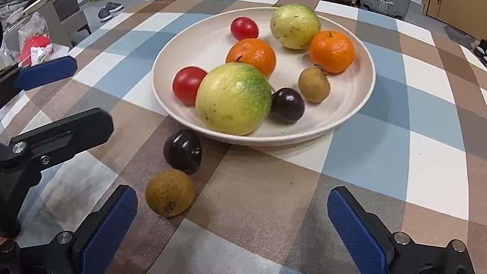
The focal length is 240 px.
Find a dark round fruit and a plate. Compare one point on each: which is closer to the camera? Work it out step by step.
Dark round fruit: at (183, 146), depth ≈ 14.1 cm
Plate: at (204, 44), depth ≈ 25.2 cm
Comparison: 14.1 < 25.2
Closer: dark round fruit
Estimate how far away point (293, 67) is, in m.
0.21
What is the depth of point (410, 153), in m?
0.14
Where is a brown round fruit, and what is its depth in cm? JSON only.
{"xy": [170, 193], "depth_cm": 11.9}
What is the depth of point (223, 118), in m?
0.14
